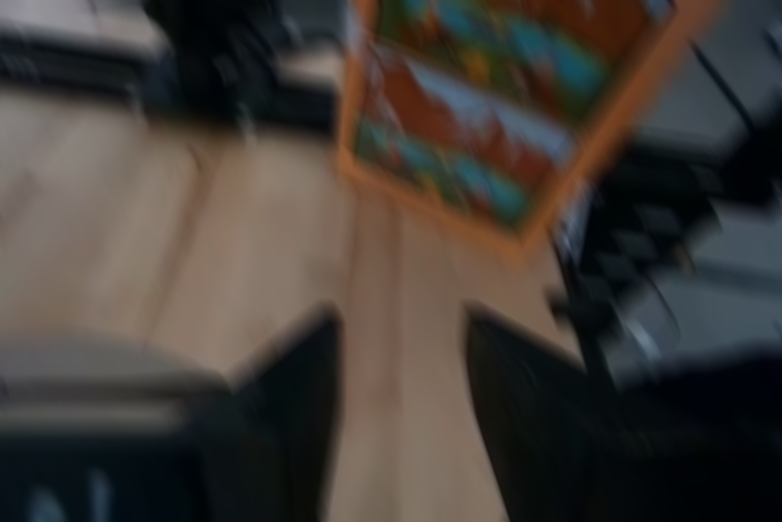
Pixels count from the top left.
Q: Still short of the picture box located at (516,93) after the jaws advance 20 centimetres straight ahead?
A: Yes.
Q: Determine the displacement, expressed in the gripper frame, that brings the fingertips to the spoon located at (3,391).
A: 23.1 centimetres left; 12.9 centimetres down; 15.6 centimetres forward.
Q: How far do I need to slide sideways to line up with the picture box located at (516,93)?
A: 9.0 centimetres right.
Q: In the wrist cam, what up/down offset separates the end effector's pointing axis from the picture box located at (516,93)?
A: 4.0 centimetres up.
